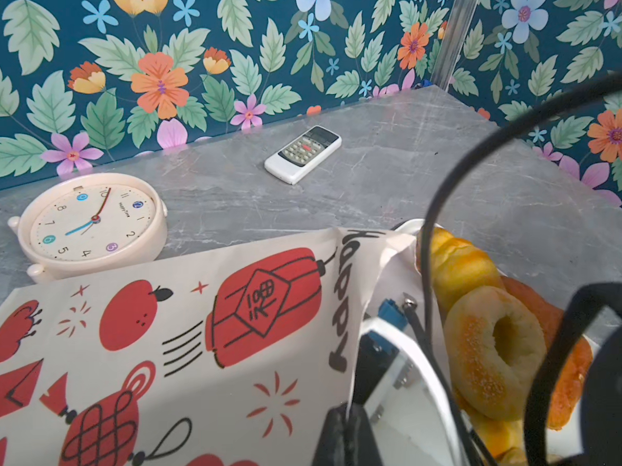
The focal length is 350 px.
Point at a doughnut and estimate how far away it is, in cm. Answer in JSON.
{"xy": [494, 340], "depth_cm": 29.9}
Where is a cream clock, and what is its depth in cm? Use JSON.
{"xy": [90, 226], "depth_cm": 35.8}
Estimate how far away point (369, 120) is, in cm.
63.8
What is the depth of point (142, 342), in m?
0.187
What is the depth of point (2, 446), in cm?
18.0
